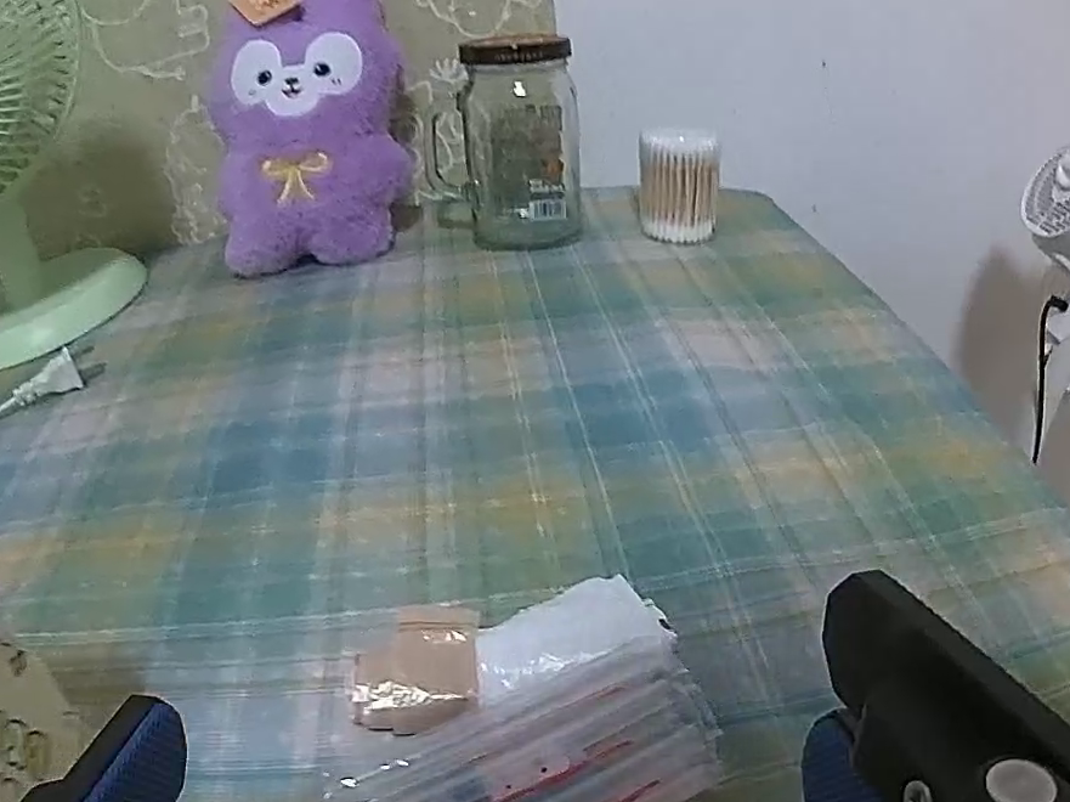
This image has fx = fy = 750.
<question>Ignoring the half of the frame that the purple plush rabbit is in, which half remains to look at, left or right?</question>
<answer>right</answer>
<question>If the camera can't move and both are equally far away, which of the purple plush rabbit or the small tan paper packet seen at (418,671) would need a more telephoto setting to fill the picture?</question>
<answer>the small tan paper packet</answer>
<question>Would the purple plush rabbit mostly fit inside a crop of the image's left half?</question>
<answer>yes</answer>
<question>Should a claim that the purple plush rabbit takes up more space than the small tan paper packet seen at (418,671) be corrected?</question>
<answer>no</answer>
